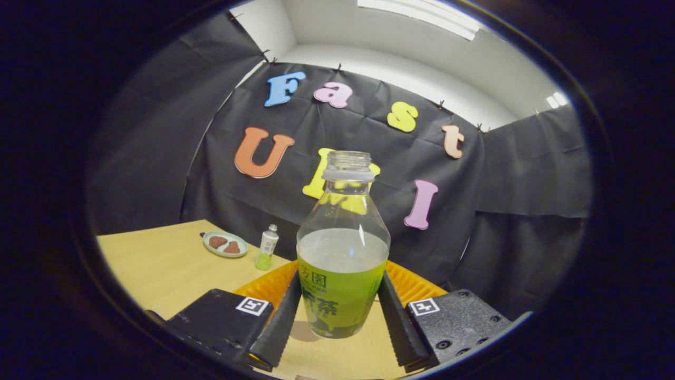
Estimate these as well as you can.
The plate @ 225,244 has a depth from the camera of 57 cm.
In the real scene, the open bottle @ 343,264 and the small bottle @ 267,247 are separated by 56 cm, point to point.
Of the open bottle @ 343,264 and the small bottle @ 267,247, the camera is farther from the small bottle.
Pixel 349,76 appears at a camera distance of 91 cm.
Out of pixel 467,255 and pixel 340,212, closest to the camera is pixel 340,212.
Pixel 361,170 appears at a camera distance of 10 cm.
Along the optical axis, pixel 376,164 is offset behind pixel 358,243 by 80 cm.
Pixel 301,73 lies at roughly 87 cm from the camera.
